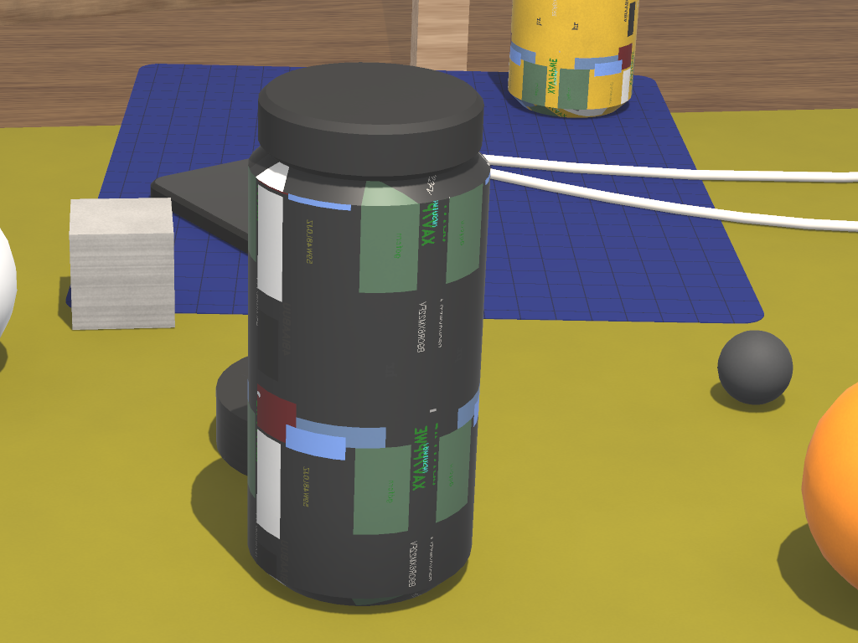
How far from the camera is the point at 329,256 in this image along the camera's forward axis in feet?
1.747

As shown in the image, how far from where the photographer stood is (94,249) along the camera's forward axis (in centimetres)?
73.4

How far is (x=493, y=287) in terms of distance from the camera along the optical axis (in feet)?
2.610

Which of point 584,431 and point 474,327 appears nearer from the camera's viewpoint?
point 474,327

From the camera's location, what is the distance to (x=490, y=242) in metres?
0.840

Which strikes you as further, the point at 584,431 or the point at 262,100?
the point at 584,431

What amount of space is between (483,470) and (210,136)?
1.121 feet

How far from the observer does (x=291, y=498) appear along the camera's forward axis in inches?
22.26

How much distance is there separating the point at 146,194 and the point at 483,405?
0.238m

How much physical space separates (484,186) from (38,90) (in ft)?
11.796

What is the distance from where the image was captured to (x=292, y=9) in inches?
183.10

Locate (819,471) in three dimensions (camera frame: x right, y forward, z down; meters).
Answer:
(0.107, 0.574, 0.041)

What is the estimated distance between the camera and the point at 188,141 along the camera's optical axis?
3.091 ft

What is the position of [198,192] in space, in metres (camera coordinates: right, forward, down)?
(-0.095, 0.858, -0.053)

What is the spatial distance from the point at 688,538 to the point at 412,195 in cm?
15.6

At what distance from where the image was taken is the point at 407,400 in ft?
1.804

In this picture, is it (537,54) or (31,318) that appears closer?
(31,318)

